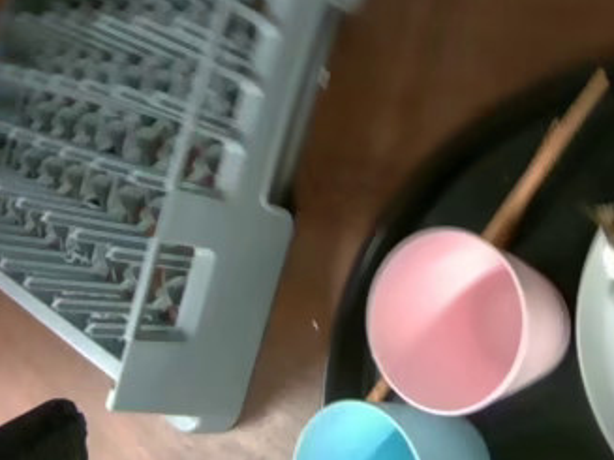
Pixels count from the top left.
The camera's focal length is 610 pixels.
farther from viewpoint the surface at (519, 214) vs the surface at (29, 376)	surface at (29, 376)
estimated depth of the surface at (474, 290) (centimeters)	31
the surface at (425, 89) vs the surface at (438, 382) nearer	surface at (438, 382)
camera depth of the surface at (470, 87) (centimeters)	36
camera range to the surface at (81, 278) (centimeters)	59
